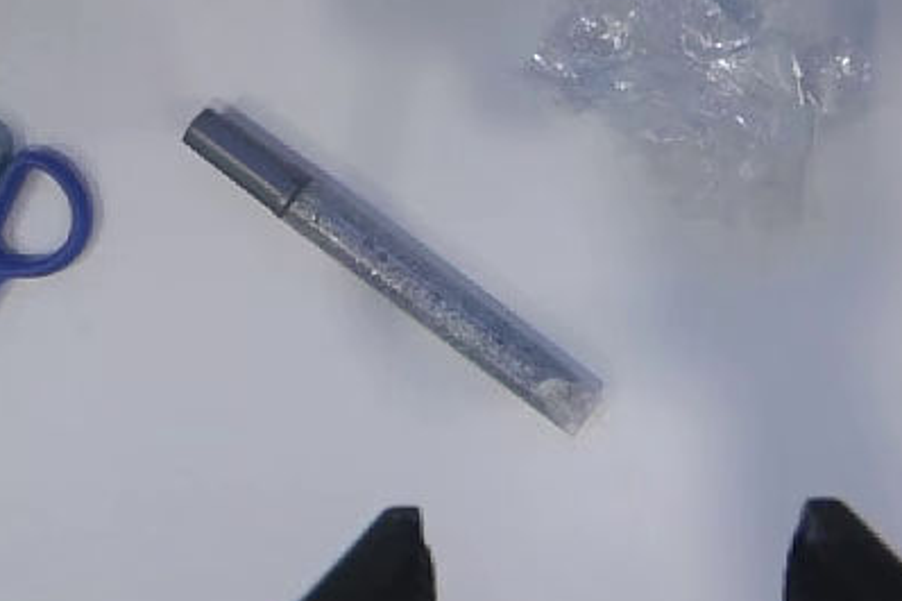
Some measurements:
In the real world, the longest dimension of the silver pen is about 13.0 cm.
